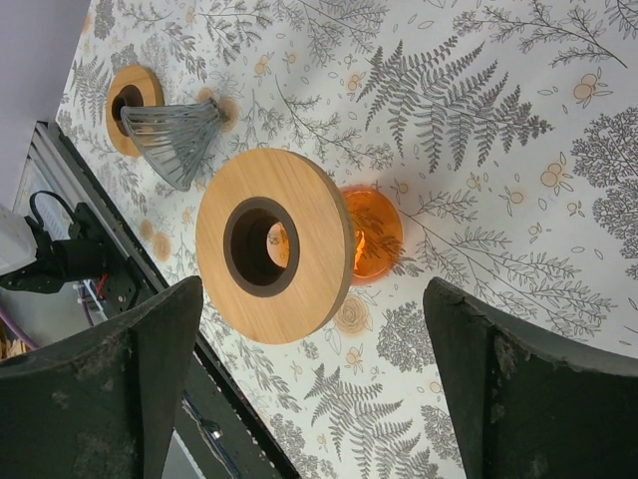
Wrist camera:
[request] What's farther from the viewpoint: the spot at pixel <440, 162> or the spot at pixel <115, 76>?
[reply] The spot at pixel <115, 76>
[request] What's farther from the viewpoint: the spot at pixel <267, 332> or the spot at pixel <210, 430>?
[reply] The spot at pixel <210, 430>
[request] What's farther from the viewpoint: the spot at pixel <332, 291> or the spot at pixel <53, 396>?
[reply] The spot at pixel <332, 291>
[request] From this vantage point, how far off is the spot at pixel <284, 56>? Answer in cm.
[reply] ~39.3 centimeters
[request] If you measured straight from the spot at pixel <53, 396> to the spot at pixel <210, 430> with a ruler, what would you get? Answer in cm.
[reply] ~47.9 centimeters
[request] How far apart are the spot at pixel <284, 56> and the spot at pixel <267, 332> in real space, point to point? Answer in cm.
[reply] ~28.7 centimeters
